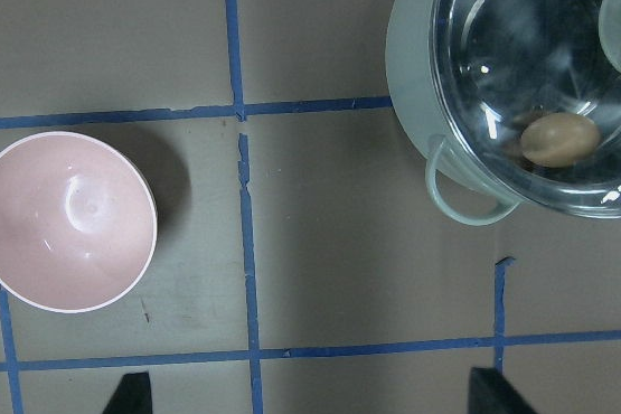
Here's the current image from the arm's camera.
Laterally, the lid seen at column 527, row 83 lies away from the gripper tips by 19.9 centimeters to the right.
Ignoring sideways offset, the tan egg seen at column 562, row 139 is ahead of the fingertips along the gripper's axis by 21.0 centimeters.
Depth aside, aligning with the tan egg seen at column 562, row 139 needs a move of 19.1 centimeters to the right and 7.5 centimeters up.
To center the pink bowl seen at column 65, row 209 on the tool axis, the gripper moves 19.8 centimeters to the left and 1.1 centimeters up.
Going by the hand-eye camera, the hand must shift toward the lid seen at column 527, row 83 up.
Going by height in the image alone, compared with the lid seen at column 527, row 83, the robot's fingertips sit lower.
